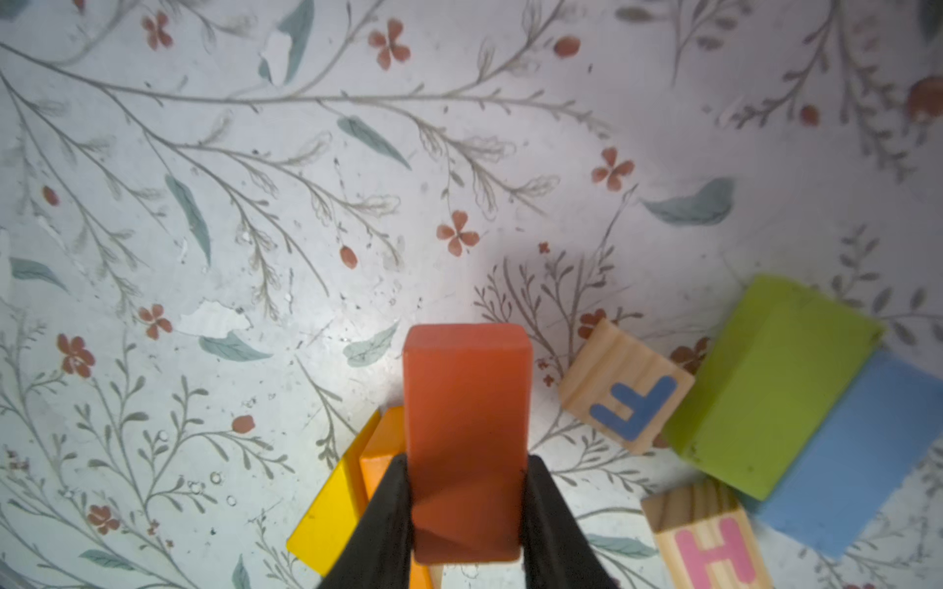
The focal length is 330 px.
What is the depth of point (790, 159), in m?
0.102
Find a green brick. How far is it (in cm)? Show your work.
Location: (793, 346)
Opposite edges: (716, 477), (825, 296)
Size in pixels = sqrt((825 - 716)^2 + (477 - 296)^2) = 211 px
Real size: about 6.1 cm
Depth = focal length * real size / size in pixels = 330 * 6.1 / 211 = 9.5 cm
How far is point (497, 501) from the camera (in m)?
0.082
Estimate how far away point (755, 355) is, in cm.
9.9
